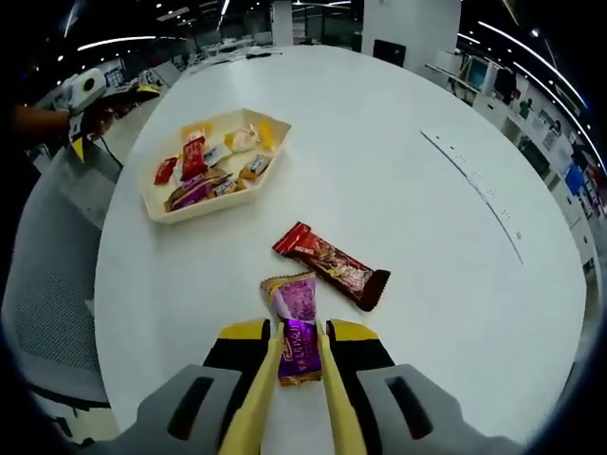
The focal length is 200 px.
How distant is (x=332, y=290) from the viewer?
15.8 cm

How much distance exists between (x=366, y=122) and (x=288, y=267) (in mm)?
286

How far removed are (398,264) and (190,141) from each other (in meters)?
0.308

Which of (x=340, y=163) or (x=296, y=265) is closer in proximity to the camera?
(x=296, y=265)

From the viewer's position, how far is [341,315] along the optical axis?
0.147 meters

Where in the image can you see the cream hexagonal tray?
[166,211]

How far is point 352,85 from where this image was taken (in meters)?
0.418

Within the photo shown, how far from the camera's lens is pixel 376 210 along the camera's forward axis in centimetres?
19.8

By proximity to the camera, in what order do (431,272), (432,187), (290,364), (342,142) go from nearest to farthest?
(290,364)
(431,272)
(432,187)
(342,142)

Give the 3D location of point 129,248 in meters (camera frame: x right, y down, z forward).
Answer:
(-0.212, 0.020, 0.182)

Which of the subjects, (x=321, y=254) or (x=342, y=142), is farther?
(x=342, y=142)

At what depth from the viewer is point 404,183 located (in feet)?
0.720

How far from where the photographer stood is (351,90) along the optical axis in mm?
394

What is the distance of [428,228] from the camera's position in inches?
7.29

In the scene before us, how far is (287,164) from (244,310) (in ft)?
0.573

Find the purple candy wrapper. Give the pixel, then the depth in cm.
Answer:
(297, 328), 12.7 cm

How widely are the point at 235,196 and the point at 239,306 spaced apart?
0.098m

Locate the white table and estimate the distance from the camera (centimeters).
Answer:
(398, 179), 22.3 centimeters

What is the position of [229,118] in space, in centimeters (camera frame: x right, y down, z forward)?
(-11.4, -18.5, 27.4)

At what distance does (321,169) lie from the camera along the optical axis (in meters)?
0.232
